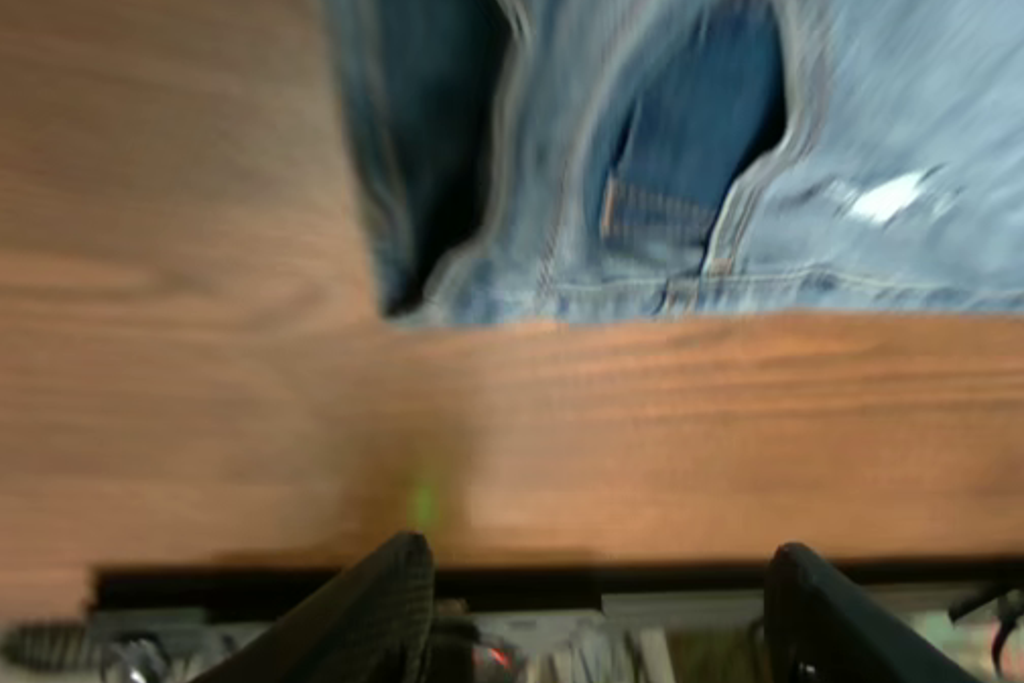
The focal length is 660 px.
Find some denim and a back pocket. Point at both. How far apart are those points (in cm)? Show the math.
Denim: pixel (663, 139), depth ≈ 16.5 cm
Back pocket: pixel (708, 116), depth ≈ 16.3 cm
Difference across the image ≈ 1.2 cm
Depth difference = 16.5 − 16.3 = 0.2 cm
Straight-line distance = √(difference across the image² + depth difference²) = √(1.2² + 0.2²) = 1.2 cm
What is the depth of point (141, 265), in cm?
18.6
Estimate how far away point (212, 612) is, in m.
0.307
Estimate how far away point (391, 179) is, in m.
0.173
